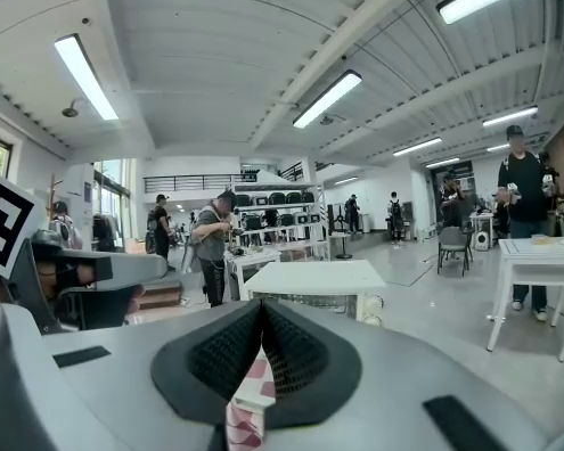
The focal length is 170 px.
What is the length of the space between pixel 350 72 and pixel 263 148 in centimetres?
242.8

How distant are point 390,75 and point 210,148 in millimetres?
3209

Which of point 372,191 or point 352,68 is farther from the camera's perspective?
point 372,191

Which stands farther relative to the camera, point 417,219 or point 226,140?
point 417,219

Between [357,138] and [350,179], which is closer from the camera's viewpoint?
[357,138]

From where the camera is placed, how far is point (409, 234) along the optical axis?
4726 mm

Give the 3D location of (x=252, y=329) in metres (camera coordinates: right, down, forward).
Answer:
(-0.017, 0.065, 0.098)

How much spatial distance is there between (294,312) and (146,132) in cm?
301.7

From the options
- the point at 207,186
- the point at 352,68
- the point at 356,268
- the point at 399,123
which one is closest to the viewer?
the point at 356,268

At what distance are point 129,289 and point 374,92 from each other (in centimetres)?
320.7

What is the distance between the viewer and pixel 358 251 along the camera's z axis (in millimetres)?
4648

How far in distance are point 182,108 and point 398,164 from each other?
5.565 meters

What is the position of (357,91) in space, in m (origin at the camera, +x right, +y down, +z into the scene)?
(1.156, -1.940, 2.022)

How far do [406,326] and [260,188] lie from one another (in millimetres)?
2982

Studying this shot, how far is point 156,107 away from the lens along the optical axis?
164.9 centimetres

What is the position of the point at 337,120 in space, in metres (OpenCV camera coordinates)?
(0.915, -1.647, 2.387)

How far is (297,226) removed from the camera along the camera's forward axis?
3.376 m

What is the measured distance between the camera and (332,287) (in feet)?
1.510

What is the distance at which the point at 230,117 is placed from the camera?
2343 mm

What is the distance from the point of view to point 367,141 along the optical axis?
369.9cm

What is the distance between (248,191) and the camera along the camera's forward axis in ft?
10.054

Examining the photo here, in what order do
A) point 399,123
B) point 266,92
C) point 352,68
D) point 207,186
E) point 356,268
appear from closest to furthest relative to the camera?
point 356,268 → point 352,68 → point 266,92 → point 399,123 → point 207,186

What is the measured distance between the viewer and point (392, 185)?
15.113ft
